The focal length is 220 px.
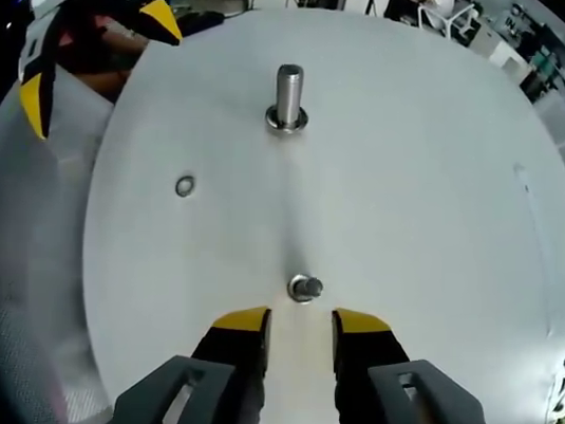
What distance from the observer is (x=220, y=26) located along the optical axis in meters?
0.288

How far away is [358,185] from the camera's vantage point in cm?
17.7

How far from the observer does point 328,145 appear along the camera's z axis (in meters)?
0.190

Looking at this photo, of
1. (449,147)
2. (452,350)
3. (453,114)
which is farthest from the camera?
(453,114)

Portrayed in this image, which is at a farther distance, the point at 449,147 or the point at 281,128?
the point at 449,147

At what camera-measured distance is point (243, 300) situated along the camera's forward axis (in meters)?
0.145

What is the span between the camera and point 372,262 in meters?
0.155

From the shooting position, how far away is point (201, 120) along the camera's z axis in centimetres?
20.0

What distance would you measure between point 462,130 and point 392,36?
254mm

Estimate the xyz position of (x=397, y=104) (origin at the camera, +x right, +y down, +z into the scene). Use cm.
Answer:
(13.4, -12.8, 21.7)

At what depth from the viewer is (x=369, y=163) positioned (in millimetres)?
185

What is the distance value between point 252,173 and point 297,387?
16.8cm

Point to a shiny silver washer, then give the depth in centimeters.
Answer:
[185,186], 17.4 centimeters

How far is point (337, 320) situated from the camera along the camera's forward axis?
0.299 ft

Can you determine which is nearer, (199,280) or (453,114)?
(199,280)

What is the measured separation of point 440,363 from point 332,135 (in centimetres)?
23.1

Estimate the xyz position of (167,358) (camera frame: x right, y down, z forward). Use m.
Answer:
(-0.089, 0.110, 0.126)

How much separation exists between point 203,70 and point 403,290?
1.057 feet

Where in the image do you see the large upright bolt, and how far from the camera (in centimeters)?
(288, 97), 15.2 centimeters
